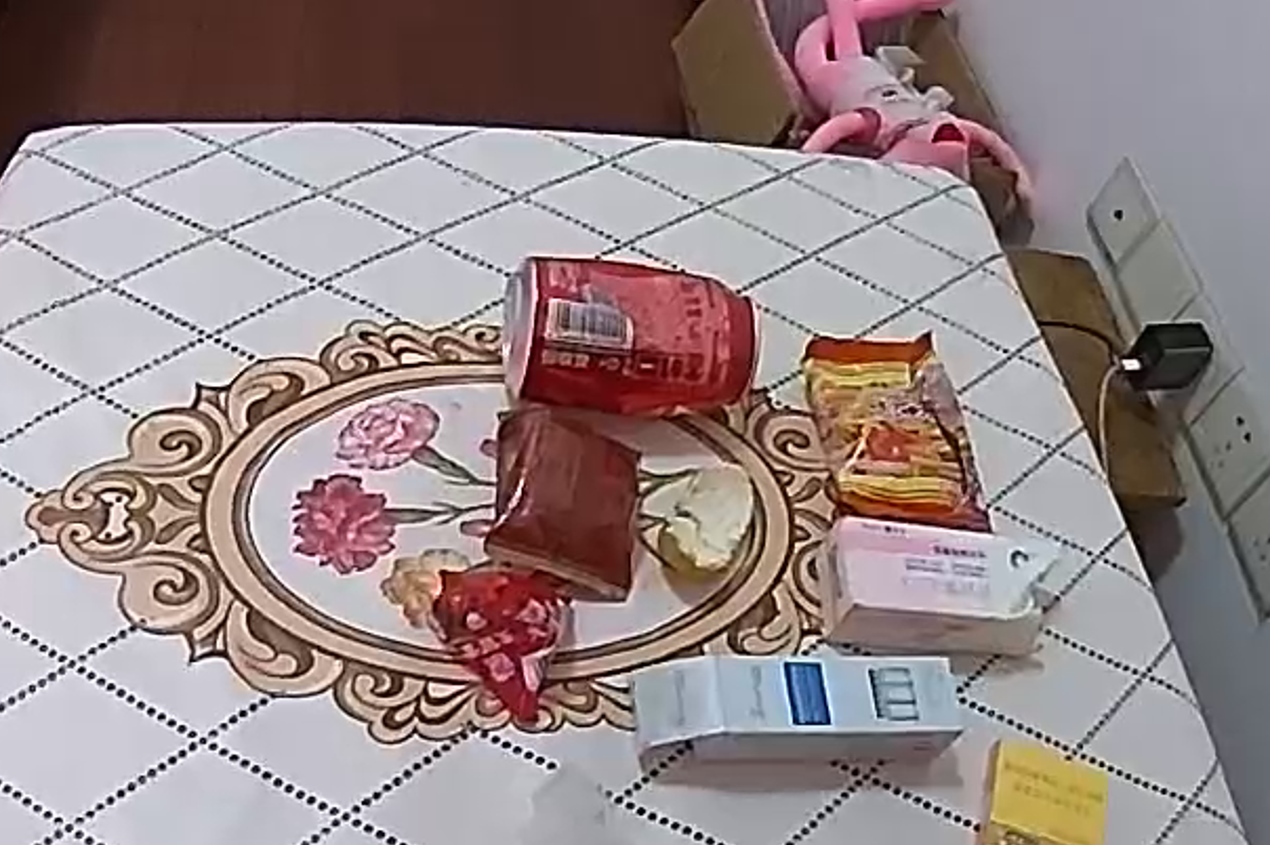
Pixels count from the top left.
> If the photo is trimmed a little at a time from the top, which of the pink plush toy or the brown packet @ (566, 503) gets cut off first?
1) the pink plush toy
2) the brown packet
1
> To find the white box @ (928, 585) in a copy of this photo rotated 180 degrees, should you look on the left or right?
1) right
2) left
2
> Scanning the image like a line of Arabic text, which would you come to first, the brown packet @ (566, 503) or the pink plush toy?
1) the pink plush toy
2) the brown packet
1
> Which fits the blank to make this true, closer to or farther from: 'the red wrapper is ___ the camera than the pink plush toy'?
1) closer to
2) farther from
1
